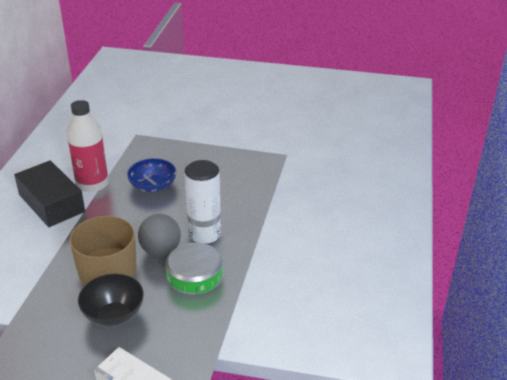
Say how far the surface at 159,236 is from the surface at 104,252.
4.2 inches
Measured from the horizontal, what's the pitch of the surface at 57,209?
90 degrees
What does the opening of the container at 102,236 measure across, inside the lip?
3.6 inches
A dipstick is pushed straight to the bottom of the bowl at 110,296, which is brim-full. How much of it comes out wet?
1.4 inches
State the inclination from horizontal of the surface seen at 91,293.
62 degrees
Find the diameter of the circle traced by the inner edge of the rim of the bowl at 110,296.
3.5 inches
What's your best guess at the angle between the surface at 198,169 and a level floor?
0 degrees
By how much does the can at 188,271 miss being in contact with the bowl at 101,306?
2.0 inches
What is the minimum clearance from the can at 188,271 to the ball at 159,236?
0.2 inches
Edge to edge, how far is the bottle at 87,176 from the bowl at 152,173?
1.5 inches
